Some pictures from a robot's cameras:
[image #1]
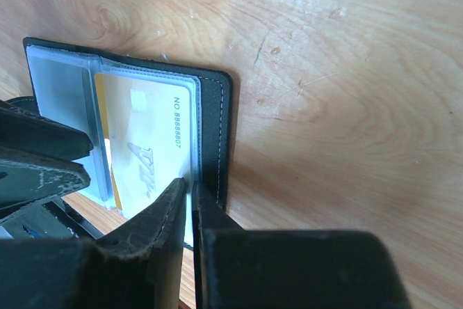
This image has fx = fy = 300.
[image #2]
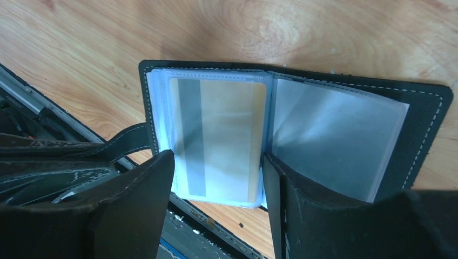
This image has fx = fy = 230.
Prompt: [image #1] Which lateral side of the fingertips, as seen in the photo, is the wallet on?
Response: left

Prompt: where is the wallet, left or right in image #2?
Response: right

